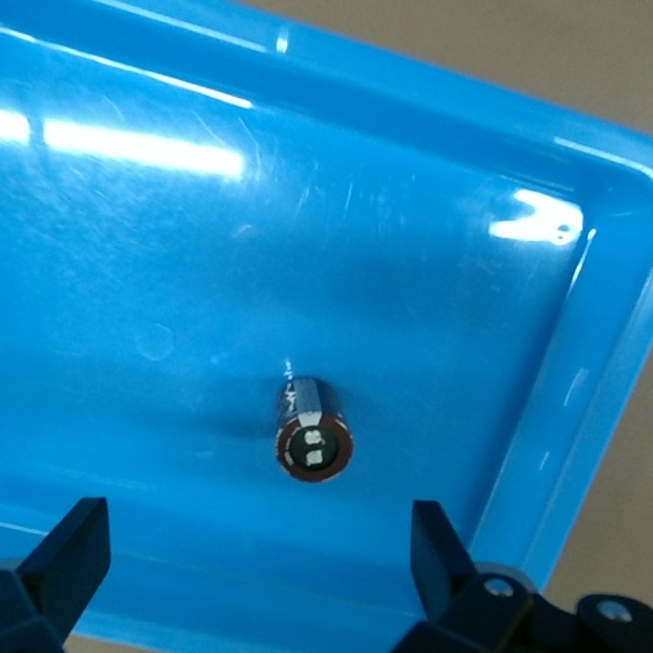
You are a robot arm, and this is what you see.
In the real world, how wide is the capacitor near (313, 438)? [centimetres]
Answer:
That'd be about 2.6 cm.
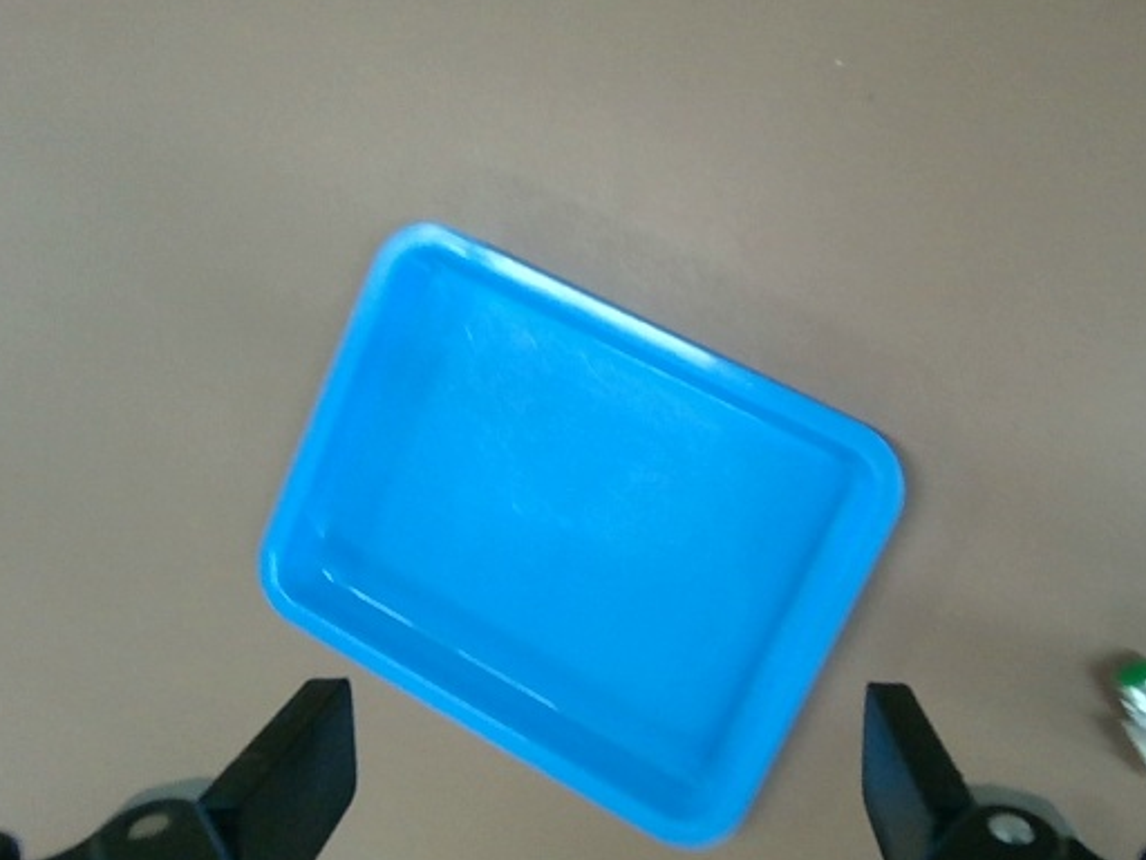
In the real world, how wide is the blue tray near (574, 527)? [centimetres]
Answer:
That'd be about 33.4 cm.
